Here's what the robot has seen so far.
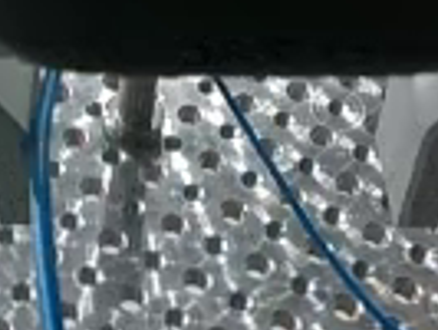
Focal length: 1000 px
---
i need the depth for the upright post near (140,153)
32.2 cm

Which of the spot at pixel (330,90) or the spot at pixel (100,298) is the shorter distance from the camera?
The spot at pixel (100,298)

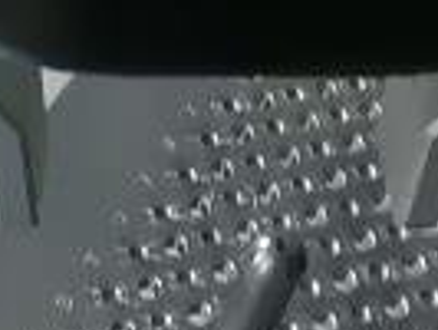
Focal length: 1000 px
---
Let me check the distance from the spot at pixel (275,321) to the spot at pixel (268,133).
20.2 cm

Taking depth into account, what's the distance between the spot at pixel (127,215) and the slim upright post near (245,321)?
16.8 cm

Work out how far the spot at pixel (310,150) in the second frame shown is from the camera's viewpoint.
40.3 cm

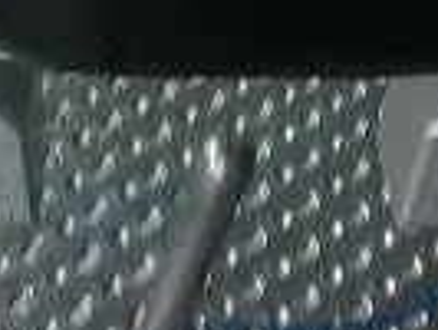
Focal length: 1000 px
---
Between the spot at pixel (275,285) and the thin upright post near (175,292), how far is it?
13.4 cm

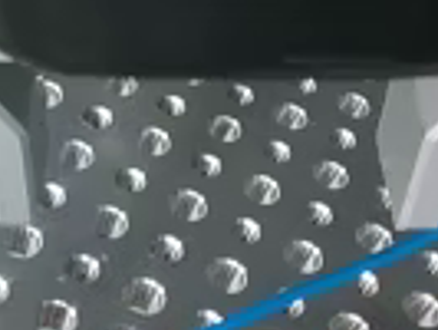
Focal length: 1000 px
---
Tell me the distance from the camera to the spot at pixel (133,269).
21.0 cm

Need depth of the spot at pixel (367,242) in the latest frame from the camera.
23.7 cm

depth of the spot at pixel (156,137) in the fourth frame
23.8 cm

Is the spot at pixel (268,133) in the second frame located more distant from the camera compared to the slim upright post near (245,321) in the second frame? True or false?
True

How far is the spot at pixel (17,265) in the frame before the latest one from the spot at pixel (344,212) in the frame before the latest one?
12.7 cm

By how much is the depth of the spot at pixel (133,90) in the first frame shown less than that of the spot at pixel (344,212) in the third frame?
8.3 cm

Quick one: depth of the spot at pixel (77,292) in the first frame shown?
28.9 cm

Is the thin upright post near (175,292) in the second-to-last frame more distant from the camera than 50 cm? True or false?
False

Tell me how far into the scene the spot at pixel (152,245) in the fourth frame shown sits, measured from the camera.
21.6 cm

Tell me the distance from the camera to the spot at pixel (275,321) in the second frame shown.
20.7 cm

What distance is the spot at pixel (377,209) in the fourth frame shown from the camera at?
24.3 cm

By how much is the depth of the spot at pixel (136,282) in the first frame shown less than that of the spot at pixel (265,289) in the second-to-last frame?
7.0 cm

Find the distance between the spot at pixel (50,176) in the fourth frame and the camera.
22.0 cm

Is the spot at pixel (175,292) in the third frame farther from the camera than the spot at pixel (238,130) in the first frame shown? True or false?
False

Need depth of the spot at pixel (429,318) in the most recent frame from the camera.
22.7 cm

